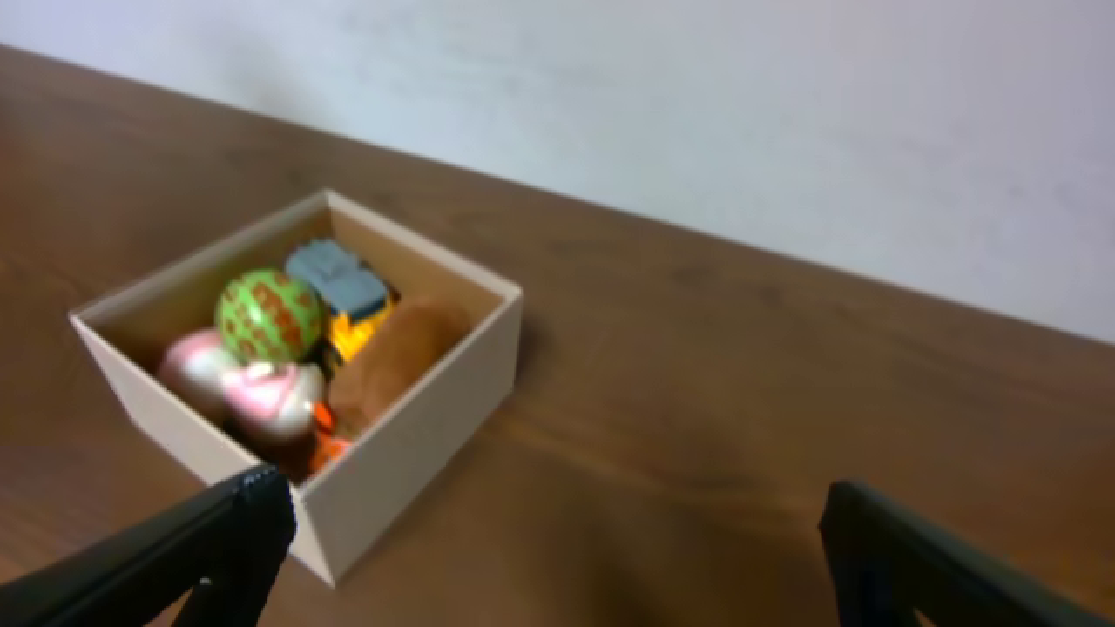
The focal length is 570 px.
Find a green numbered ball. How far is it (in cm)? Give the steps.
Location: (269, 305)
Edge pixels: (270, 270), (270, 361)
Apparent size = 361 - 270 = 91 px
Actual size ≈ 5.9 cm
Distance = focal length · actual size / apparent size = 570 · 5.9 / 91 = 37.0 cm
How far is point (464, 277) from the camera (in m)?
0.40
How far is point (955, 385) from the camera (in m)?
0.51
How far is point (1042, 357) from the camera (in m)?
0.55
